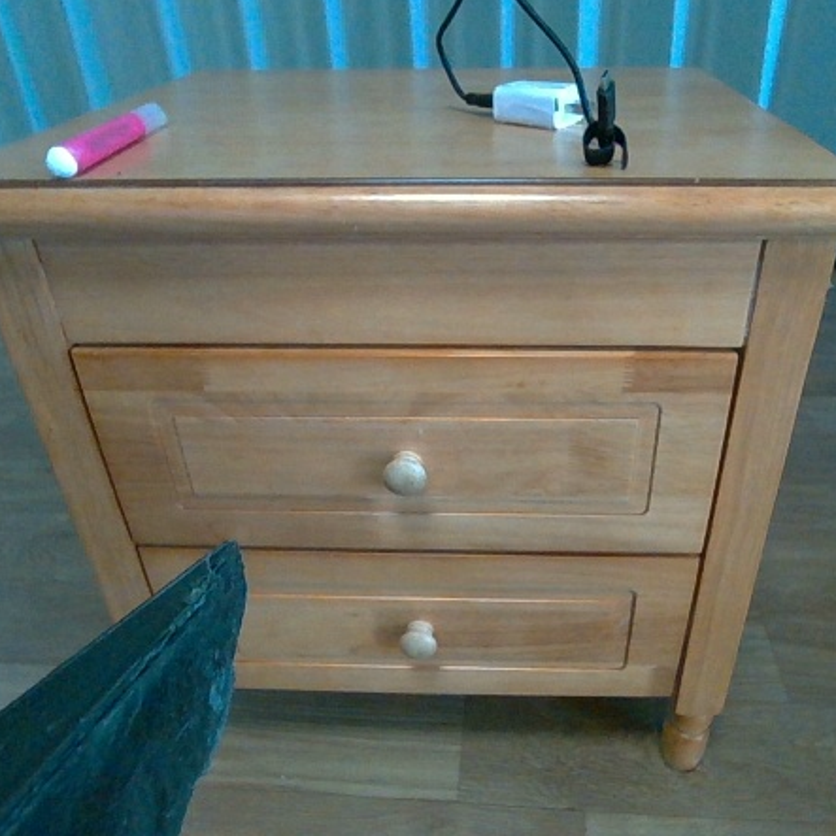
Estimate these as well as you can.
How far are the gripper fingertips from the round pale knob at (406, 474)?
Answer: 332 mm
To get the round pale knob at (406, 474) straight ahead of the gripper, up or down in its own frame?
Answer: down
